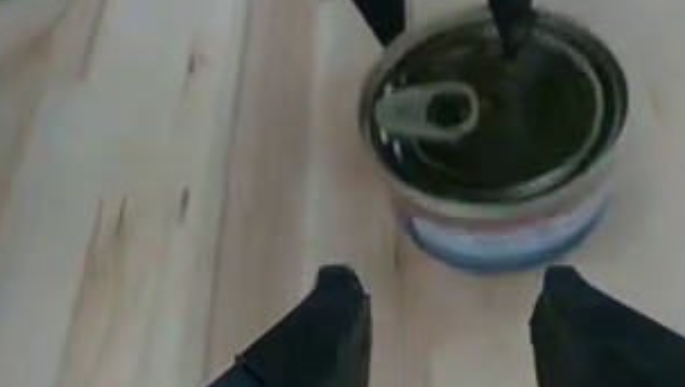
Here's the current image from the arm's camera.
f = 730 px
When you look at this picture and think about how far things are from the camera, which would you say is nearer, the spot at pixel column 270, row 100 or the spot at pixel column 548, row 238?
spot at pixel column 548, row 238

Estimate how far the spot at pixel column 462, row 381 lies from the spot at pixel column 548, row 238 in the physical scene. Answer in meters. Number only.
0.052

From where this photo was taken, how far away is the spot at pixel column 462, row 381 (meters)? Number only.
0.225

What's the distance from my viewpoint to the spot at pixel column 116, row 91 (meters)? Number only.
0.336

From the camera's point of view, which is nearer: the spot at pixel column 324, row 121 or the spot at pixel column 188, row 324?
spot at pixel column 188, row 324

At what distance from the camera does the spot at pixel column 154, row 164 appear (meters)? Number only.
0.305

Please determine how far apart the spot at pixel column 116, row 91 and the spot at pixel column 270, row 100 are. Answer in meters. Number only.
0.076

